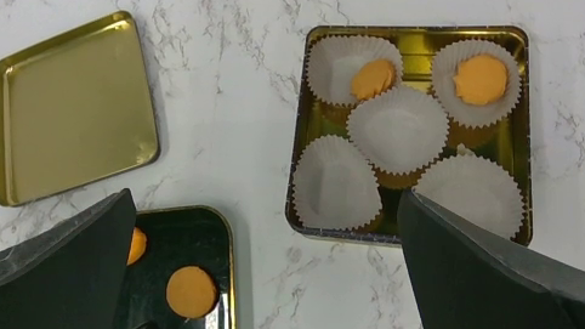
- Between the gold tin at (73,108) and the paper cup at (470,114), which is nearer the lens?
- The paper cup.
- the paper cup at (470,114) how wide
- 0.065 m.
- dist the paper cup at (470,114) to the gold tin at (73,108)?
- 0.382 m.
